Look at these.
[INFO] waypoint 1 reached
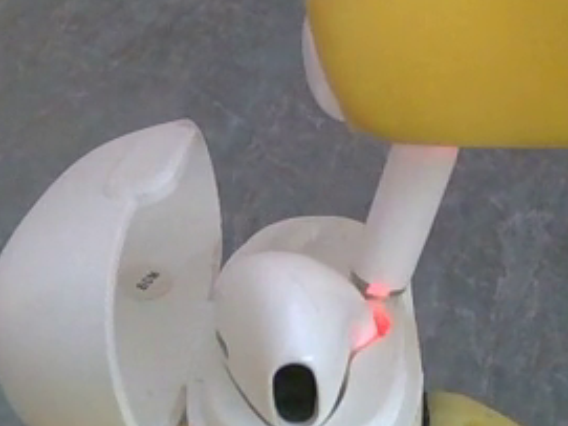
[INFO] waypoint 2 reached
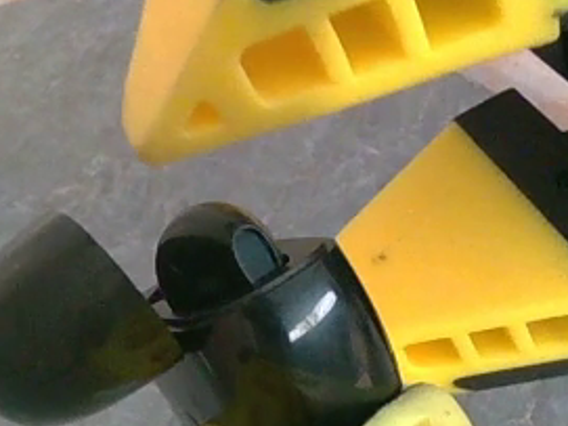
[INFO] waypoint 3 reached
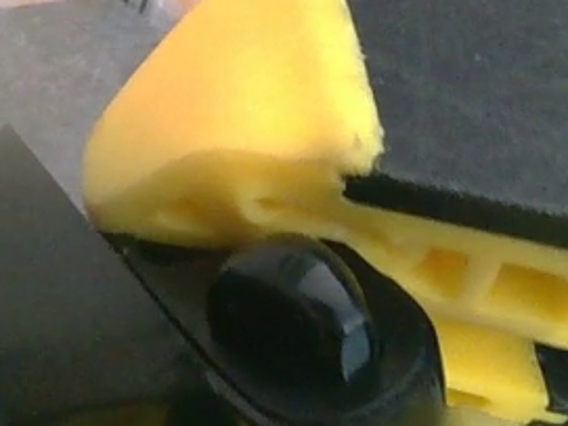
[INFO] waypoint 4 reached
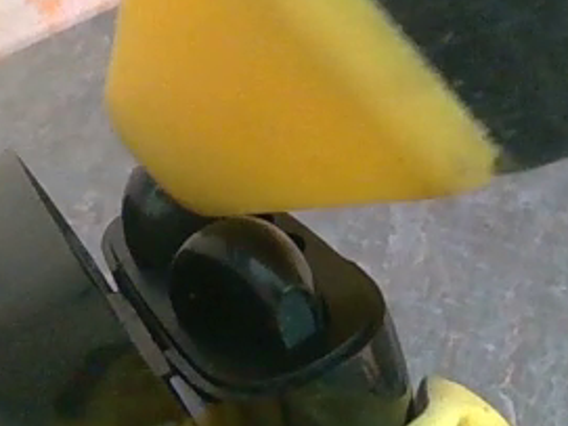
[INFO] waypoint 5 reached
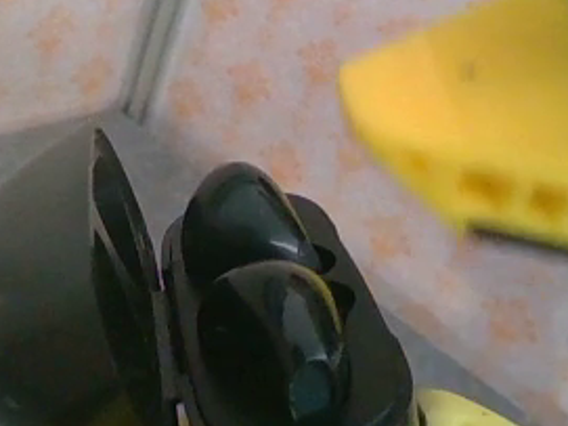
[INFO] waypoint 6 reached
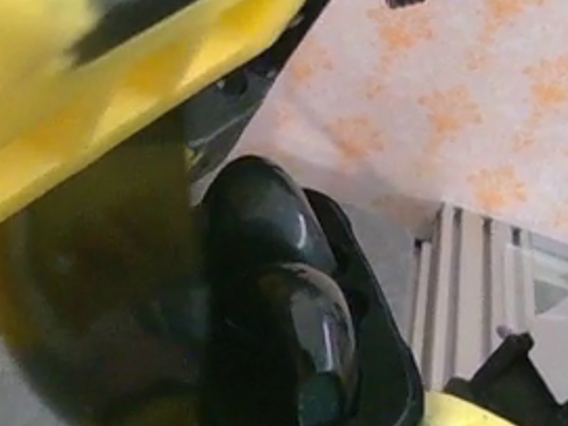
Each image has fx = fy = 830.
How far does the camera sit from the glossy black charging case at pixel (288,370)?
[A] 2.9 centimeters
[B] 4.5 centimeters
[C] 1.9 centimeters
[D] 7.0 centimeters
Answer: D
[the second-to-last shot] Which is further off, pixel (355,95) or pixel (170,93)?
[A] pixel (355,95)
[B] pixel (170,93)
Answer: B
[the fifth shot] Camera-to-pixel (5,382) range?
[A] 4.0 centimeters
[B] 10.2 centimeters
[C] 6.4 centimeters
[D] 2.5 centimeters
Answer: C
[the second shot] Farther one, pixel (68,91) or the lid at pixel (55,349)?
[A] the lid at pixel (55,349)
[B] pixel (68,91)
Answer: B
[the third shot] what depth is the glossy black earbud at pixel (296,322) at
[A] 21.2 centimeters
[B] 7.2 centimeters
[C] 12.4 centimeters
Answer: B
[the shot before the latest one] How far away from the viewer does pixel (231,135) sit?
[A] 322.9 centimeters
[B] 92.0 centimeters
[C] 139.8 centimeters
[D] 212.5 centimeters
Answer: B
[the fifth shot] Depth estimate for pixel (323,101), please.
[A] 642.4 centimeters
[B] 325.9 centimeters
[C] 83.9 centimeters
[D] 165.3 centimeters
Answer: C
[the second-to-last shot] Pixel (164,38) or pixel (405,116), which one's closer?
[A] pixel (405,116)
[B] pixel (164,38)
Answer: A
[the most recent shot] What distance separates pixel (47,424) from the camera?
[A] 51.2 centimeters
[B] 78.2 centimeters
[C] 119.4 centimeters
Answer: A
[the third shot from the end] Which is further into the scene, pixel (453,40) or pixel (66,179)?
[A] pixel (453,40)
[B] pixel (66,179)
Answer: B
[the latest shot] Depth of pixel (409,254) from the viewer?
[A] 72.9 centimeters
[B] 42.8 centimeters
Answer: A
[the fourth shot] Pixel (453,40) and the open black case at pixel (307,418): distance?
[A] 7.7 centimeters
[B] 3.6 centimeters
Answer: B
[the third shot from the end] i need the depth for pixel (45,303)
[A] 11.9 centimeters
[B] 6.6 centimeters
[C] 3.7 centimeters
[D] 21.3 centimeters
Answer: B
